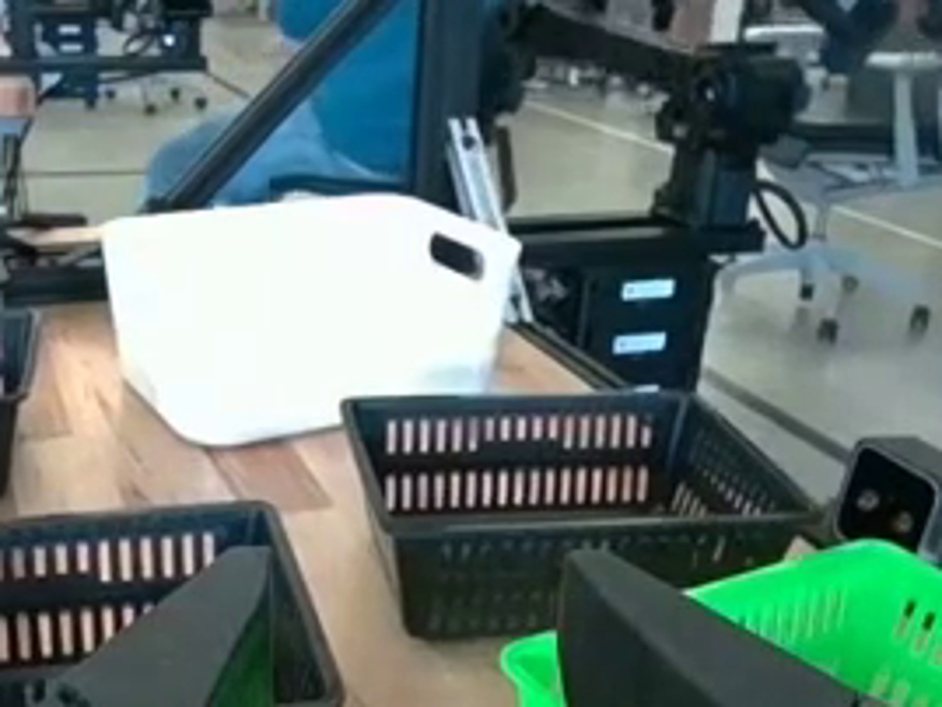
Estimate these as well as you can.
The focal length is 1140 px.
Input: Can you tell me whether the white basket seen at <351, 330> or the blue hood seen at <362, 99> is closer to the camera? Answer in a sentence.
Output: That's the white basket.
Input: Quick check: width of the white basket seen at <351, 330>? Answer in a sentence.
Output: My estimate is 205 millimeters.
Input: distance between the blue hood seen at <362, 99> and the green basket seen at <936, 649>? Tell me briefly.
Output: About 604 millimeters, straight-line.
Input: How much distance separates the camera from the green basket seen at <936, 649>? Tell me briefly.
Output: Depth: 349 millimeters.
